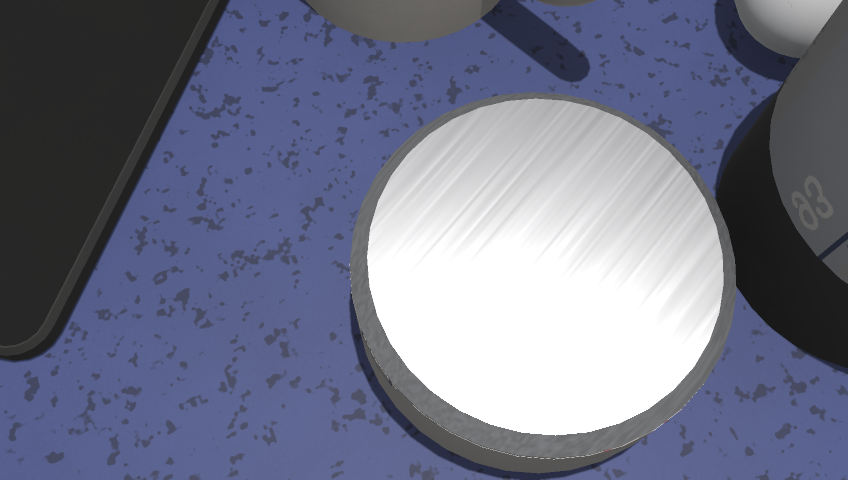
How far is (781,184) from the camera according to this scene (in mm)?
197

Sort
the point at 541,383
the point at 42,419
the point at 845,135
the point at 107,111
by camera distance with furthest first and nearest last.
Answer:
the point at 107,111 > the point at 42,419 > the point at 541,383 > the point at 845,135

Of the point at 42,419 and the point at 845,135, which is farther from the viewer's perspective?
the point at 42,419

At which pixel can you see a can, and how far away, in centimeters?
(540, 281), 19.7 centimeters

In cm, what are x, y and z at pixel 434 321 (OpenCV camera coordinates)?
(0.2, 1.7, 19.4)

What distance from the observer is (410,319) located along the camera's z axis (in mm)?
194

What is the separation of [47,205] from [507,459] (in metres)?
0.130

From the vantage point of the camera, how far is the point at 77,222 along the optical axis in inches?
9.05

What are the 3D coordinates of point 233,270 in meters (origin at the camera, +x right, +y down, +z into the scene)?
(-0.049, 0.008, 0.234)

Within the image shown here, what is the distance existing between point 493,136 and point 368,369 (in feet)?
0.212

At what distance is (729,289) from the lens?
0.198 m

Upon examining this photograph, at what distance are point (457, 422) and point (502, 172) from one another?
0.056 metres

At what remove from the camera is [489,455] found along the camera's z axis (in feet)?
0.647

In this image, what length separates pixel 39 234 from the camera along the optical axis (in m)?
0.229

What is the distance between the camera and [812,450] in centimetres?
21.9

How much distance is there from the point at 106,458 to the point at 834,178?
0.563 feet

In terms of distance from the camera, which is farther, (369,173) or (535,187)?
(369,173)

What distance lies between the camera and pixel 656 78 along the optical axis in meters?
0.255
